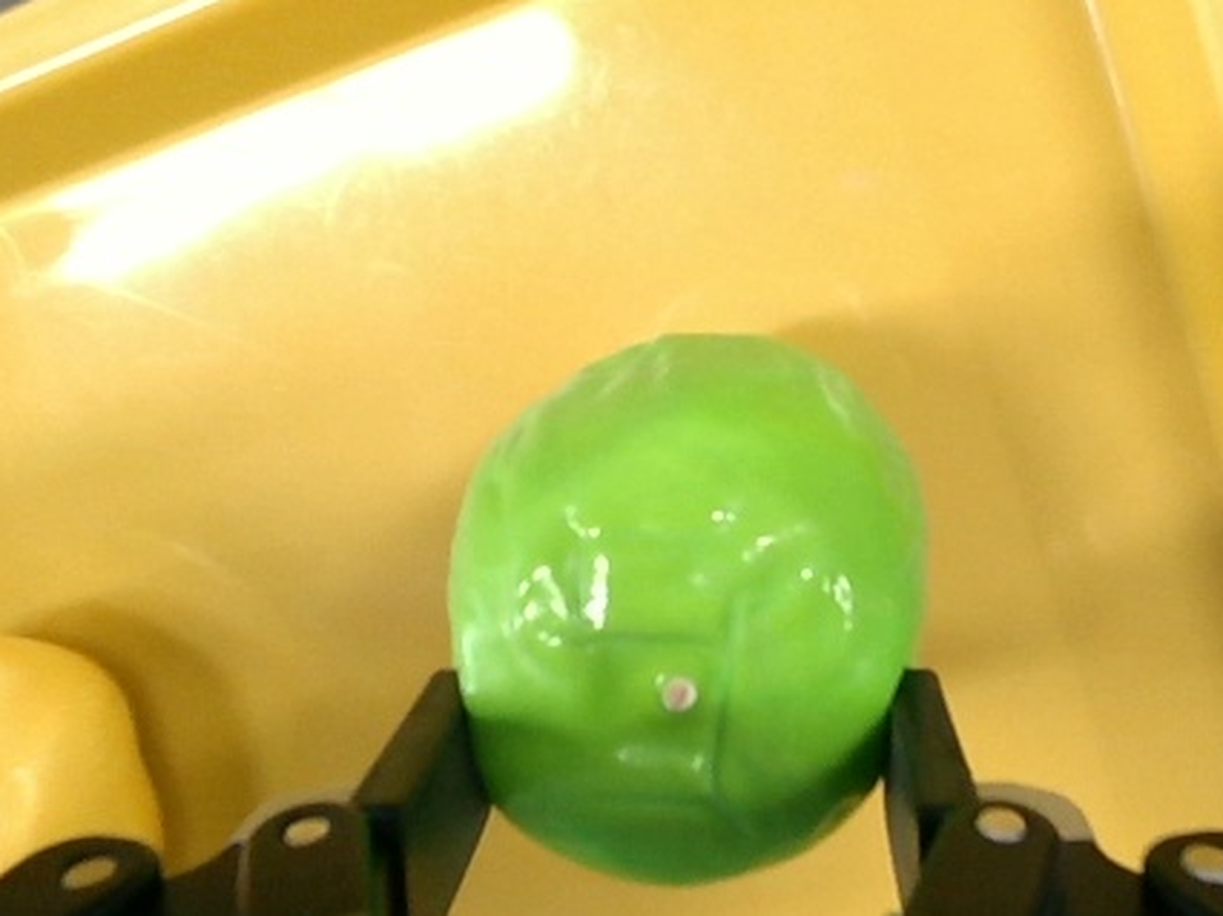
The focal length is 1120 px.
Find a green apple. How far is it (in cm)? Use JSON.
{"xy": [687, 607], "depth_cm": 12.7}
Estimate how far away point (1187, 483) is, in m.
0.21
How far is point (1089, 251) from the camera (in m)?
0.21
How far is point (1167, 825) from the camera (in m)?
0.22
